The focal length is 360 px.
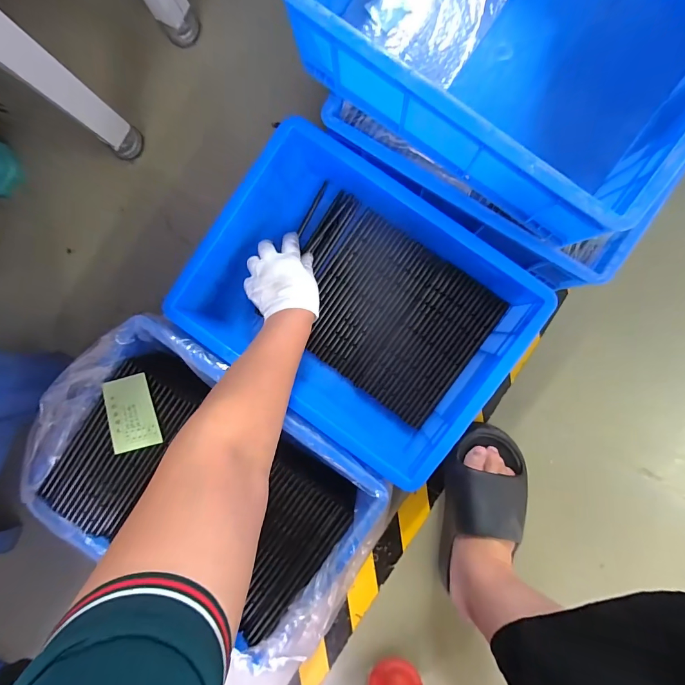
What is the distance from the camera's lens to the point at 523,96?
0.446m

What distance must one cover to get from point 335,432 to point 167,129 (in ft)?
1.724

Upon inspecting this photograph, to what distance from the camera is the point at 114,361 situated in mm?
474

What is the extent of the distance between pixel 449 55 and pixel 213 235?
1.167 ft

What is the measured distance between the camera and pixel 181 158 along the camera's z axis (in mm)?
580

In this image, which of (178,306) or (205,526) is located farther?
(178,306)

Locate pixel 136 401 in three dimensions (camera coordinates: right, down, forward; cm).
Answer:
(-27.1, 7.7, 47.6)

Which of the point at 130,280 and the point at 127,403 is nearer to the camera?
the point at 127,403

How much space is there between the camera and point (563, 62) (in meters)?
0.436

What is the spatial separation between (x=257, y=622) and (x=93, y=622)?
0.402m

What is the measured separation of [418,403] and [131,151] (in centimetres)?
58.1

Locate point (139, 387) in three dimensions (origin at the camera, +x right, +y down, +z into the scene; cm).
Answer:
(-26.2, 5.8, 46.8)

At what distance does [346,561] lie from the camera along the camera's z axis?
0.459 meters

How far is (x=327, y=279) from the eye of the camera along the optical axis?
54.4 cm

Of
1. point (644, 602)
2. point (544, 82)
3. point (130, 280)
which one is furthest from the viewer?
point (130, 280)

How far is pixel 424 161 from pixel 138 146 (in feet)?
1.431

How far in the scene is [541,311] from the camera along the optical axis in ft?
1.437

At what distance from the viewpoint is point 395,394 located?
0.536 m

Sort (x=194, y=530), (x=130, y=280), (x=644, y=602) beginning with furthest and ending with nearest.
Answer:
(x=130, y=280)
(x=644, y=602)
(x=194, y=530)

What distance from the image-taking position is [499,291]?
0.547 m

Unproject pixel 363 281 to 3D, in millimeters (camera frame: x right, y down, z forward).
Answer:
(31, -91, 542)

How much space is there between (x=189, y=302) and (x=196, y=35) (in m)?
0.423

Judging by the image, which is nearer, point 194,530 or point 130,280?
point 194,530
